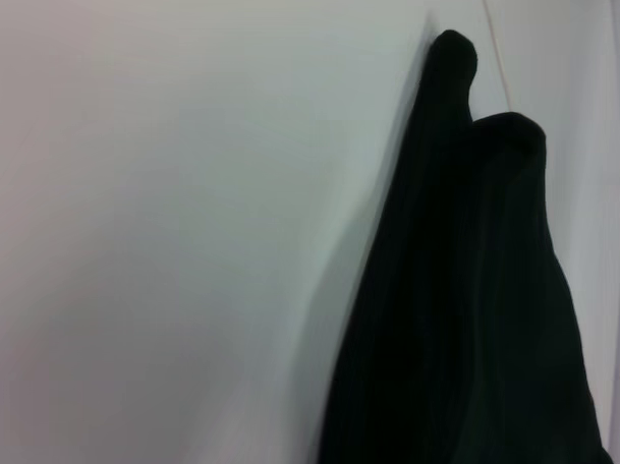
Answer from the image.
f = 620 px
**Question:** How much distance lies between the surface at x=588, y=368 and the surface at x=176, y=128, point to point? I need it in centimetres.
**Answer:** 69.5 centimeters

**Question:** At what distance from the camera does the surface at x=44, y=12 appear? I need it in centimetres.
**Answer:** 10.5 centimeters

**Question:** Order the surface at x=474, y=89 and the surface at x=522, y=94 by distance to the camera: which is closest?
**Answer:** the surface at x=474, y=89

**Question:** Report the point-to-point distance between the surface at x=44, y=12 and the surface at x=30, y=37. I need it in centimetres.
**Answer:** 0.6 centimeters

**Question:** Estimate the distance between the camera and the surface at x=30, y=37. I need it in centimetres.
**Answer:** 10.2 centimeters

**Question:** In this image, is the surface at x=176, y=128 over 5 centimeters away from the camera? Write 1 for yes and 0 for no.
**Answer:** 1

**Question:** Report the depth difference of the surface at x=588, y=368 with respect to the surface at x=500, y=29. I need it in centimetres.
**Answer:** 34.0 centimeters

